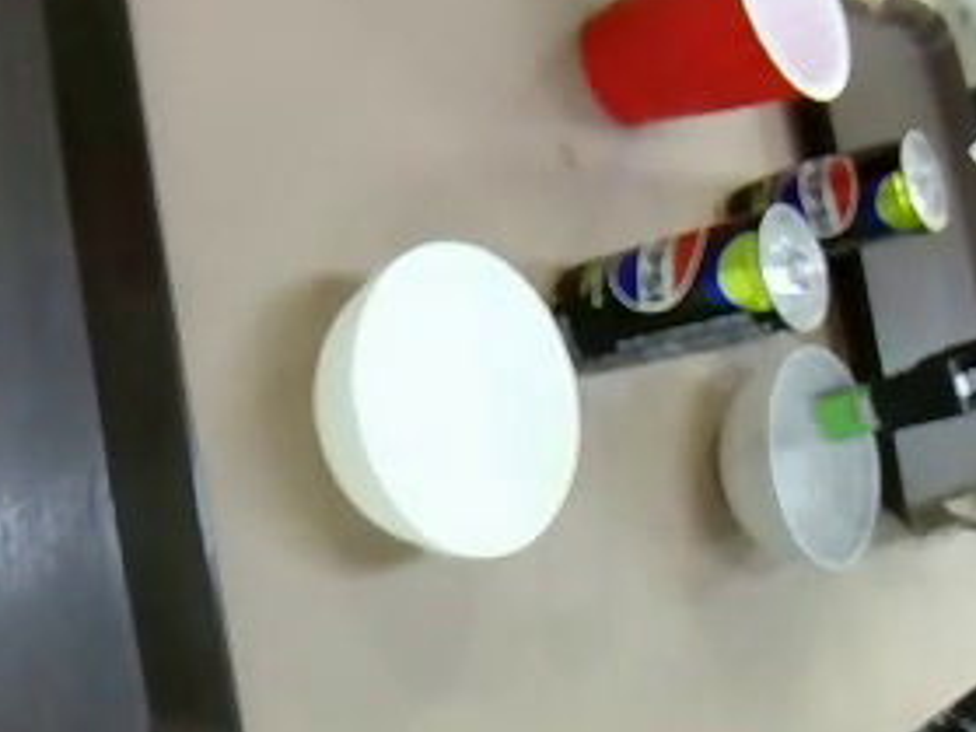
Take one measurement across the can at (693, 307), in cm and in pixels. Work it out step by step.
True span ≈ 4.9 cm
Edges: (681, 235), (701, 349)
Span in the image = √((701 − 681)² + (349 − 235)²) = 116 px
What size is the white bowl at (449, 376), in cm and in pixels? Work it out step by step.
True span ≈ 11.0 cm
Edges: (447, 243), (447, 551)
Span in the image = 551 − 243 = 308 px
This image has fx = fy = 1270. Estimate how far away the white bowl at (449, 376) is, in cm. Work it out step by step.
Distance from the camera = focal length × true span / span in the image = 1270 × 11.0 / 308 = 45.4 cm
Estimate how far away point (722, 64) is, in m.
0.543
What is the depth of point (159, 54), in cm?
43.2
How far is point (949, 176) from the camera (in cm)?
90.7
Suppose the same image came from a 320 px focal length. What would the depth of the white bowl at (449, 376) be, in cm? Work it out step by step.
Distance from the camera = focal length × true span / span in the image = 320 × 11.0 / 308 = 11.4 cm
